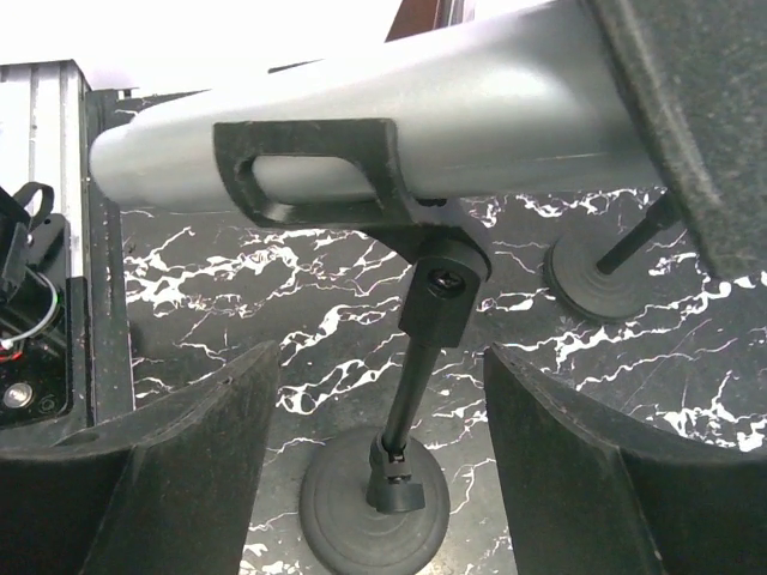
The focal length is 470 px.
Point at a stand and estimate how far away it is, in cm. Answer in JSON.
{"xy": [597, 278], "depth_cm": 47.0}
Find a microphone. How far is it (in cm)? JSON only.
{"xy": [505, 104], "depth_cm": 7.8}
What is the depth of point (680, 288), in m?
0.498
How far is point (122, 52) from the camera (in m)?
0.540
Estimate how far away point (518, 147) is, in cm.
8.1
